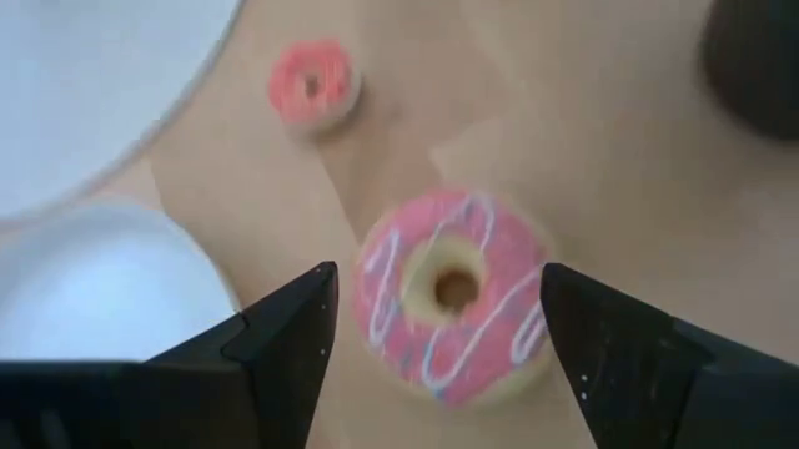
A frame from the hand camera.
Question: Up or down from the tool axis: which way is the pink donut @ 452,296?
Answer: It's down in the gripper's frame.

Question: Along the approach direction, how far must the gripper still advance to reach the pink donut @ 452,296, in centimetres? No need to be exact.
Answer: Approximately 5 centimetres.

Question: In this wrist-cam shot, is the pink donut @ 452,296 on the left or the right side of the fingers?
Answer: Right for the pink donut @ 452,296.

